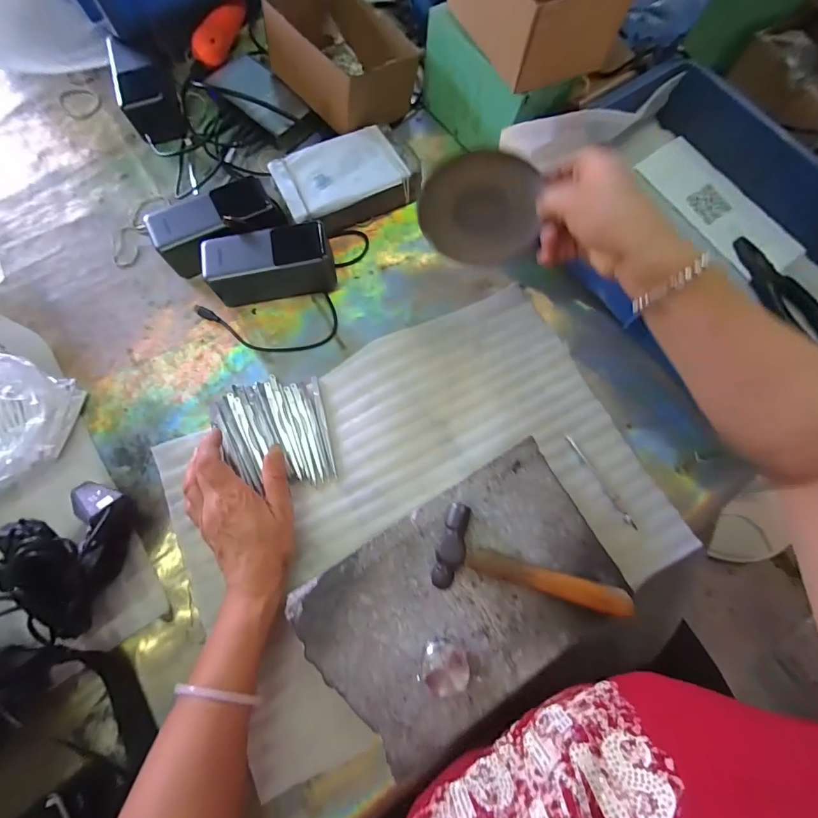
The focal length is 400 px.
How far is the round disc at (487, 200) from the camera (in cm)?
36.3
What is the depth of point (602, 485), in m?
0.392
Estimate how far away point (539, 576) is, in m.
0.303
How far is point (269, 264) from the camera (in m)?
0.399
